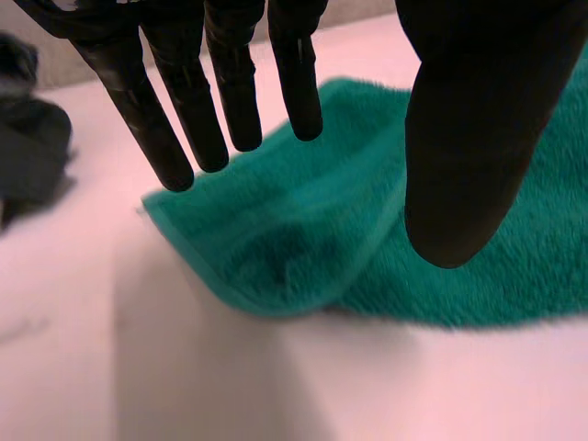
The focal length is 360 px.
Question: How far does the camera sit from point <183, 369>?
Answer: 143mm.

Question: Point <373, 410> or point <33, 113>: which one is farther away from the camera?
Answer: Point <33, 113>.

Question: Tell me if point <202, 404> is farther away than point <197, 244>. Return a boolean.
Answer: False

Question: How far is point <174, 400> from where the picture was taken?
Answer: 134mm.

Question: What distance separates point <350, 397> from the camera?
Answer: 132mm.

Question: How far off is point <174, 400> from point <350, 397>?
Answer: 66mm.

